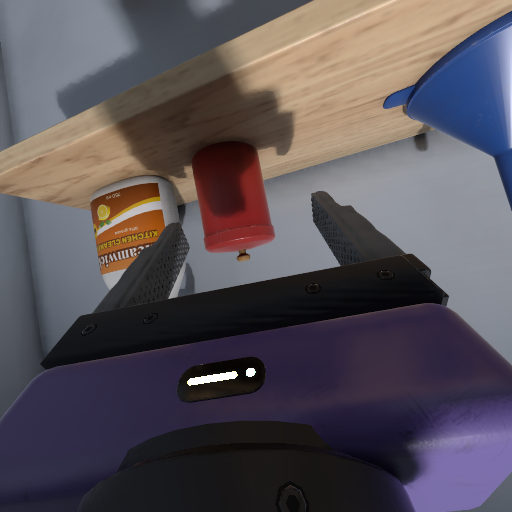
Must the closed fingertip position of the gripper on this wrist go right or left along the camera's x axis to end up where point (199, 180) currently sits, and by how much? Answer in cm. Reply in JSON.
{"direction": "left", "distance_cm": 5.0}

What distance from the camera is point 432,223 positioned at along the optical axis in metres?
0.292

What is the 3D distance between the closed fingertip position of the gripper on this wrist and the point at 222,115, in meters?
0.090

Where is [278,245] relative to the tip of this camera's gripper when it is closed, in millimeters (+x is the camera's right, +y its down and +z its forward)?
(40, 11, 162)

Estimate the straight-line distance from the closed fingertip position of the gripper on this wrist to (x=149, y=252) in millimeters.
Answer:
75

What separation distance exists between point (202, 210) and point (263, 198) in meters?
0.063

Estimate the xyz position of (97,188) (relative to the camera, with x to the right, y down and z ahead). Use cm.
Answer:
(-18.5, -7.9, 27.5)

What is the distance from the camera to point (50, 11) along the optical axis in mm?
474

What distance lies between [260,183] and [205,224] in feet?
0.230

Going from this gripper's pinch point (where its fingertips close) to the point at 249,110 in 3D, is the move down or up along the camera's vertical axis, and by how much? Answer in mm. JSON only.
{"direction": "up", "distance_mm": 91}

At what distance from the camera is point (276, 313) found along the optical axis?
64mm

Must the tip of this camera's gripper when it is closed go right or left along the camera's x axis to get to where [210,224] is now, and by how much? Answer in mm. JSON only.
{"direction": "left", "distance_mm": 38}

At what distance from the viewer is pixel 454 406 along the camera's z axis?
1.50 inches

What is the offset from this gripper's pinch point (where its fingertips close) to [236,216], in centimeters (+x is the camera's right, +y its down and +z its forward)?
(-1.2, -1.1, 3.8)

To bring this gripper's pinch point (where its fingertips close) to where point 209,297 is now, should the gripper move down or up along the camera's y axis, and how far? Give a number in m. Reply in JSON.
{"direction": "down", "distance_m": 0.040}

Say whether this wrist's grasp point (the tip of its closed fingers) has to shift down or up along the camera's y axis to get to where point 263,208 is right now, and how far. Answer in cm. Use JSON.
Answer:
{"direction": "up", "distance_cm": 2.1}

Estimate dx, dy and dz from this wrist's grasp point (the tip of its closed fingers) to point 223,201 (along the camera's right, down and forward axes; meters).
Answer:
(-0.024, -0.025, 0.040)

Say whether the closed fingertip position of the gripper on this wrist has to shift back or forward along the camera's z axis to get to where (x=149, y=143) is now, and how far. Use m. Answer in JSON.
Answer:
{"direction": "forward", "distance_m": 0.025}

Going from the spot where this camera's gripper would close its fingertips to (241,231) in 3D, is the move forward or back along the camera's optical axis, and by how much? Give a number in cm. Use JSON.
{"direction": "forward", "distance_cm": 3.6}

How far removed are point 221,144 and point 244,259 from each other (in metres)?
0.115
